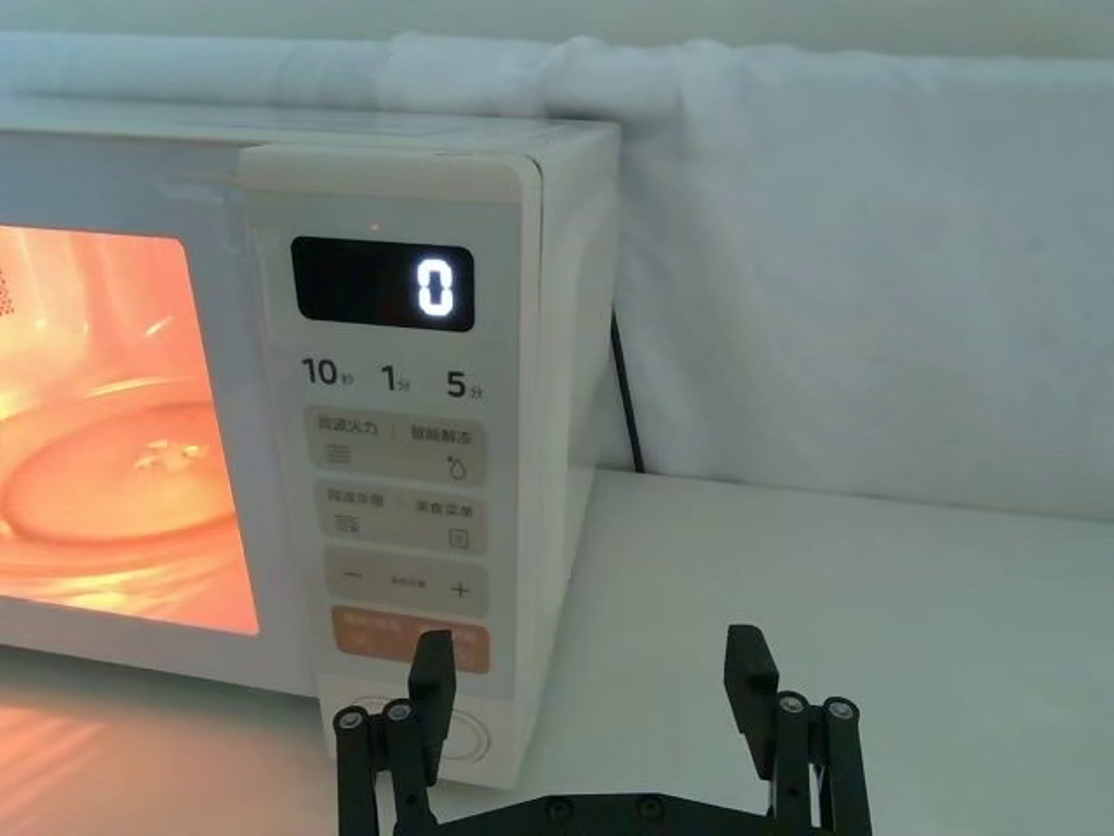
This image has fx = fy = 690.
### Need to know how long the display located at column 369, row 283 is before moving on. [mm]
51

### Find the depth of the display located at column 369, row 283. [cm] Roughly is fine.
19

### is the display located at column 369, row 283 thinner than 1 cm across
no

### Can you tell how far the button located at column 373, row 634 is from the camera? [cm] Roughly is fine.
25

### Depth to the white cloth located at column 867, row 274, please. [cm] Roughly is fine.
44

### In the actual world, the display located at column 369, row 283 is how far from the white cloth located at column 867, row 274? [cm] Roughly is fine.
36

